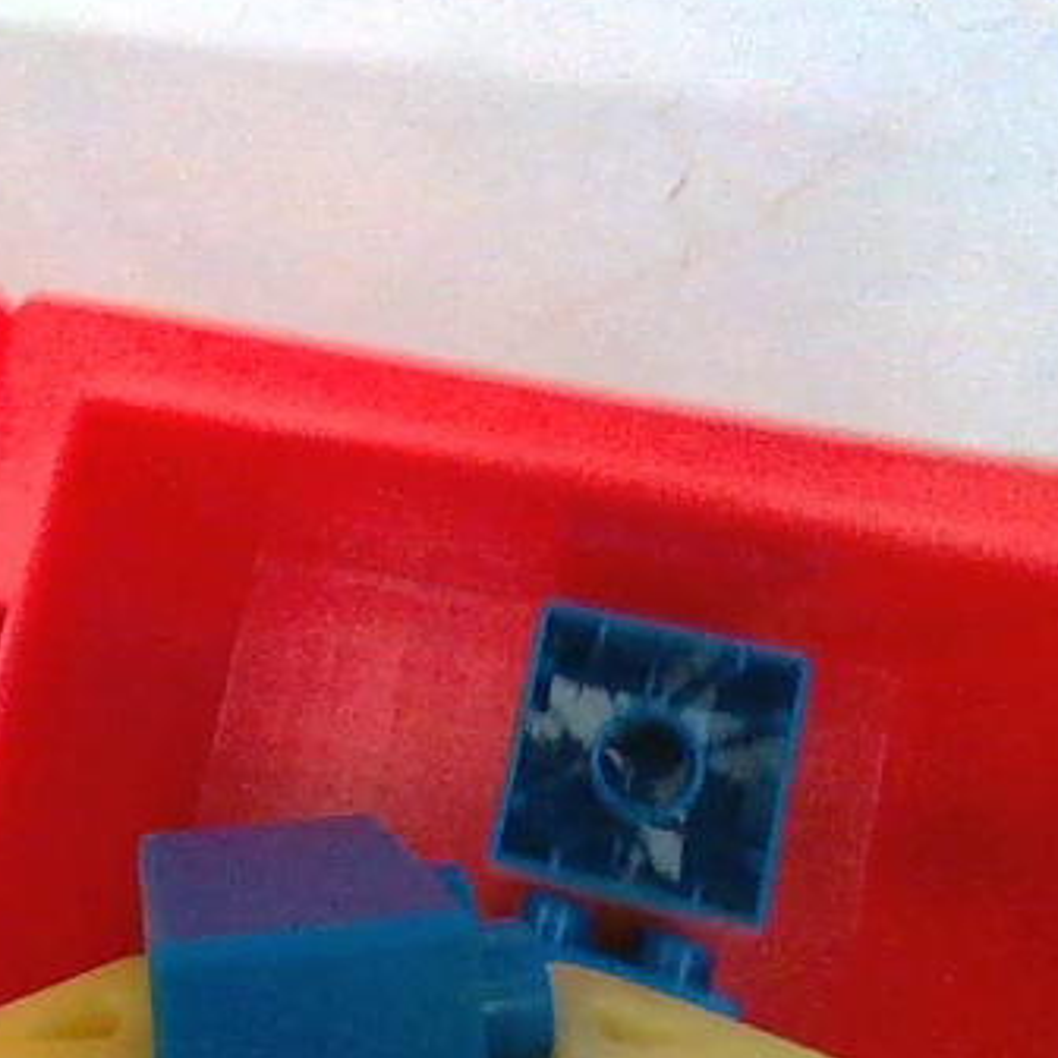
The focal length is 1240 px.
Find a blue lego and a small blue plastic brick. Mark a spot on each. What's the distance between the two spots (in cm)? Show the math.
Blue lego: at (650, 773), depth ≈ 14.4 cm
Small blue plastic brick: at (672, 961), depth ≈ 14.9 cm
Gap in the image plane ≈ 2.4 cm
Depth gap = 14.9 − 14.4 = 0.5 cm
Total distance = √(gap in the image plane² + depth gap²) = √(2.4² + 0.5²) = 2.5 cm
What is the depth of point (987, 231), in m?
0.19
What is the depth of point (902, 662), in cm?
16.5
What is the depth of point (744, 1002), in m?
0.17
